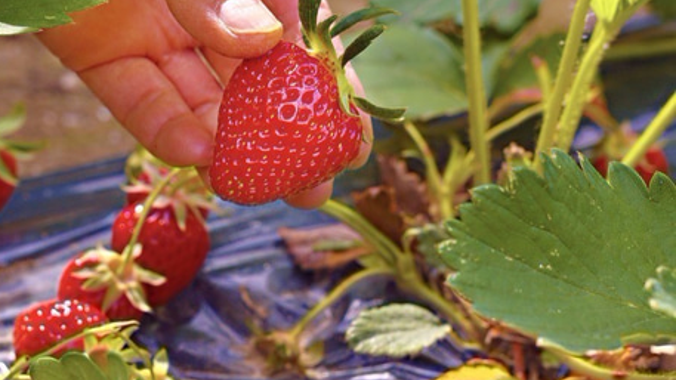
For my depth test, please say which of the green stem at 400,265 and the large red strawberry at 292,114 is the farther object. the green stem
camera distance: the green calyx at 327,51 less than the strawberry cluster? yes
how far apart the green stem at 400,265 and the green calyx at 327,51 roughly 122 mm
Does the point at 314,127 sit beyond the 220 mm mark from the camera? yes
Could you estimate how far the point at 522,74 is from the camera? roughly 563 mm
For my depth test, please say which of the point at 494,306 and the point at 172,292 is the farther object. the point at 172,292
Compute the norm of the vector from the strawberry cluster at 126,265 to the point at 314,127. roughly 99 mm
